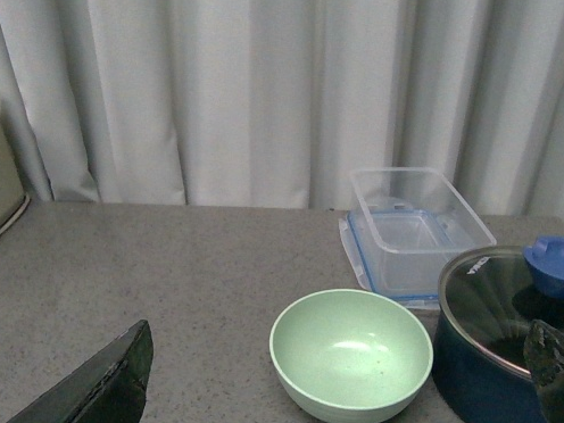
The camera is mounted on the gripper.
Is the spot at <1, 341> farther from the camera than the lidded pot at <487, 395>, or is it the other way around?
I'd go with the spot at <1, 341>.
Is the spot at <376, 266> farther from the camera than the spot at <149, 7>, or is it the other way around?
I'd go with the spot at <149, 7>.
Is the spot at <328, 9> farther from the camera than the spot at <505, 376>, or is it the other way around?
I'd go with the spot at <328, 9>.
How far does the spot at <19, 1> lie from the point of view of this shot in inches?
It's 22.2 inches away.
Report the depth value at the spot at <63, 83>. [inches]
Approximately 24.8 inches.
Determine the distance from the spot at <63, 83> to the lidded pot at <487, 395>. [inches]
Roughly 24.8 inches.
